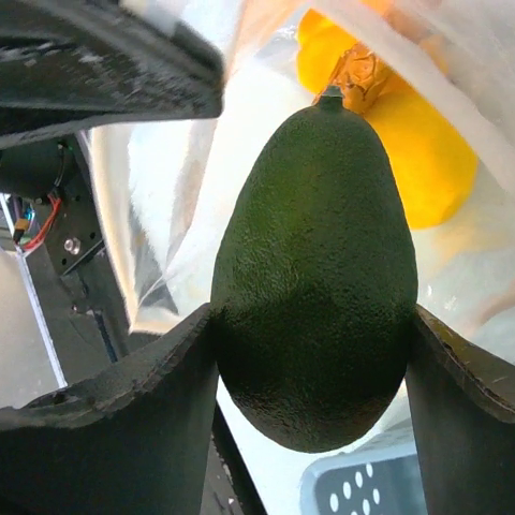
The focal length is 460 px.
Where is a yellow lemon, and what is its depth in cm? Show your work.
Location: (432, 156)
Endpoints: (401, 90), (452, 214)
Size in the image = sqrt((452 - 401)**2 + (214 - 90)**2) = 134 px
Real size ~ 6.4 cm
Depth = focal length * real size / size in the image = 460 * 6.4 / 134 = 22.0 cm
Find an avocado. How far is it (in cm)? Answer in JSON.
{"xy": [315, 276], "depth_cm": 10.9}
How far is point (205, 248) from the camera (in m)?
0.35
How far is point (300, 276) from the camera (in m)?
0.11
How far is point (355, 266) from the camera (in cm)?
11.1
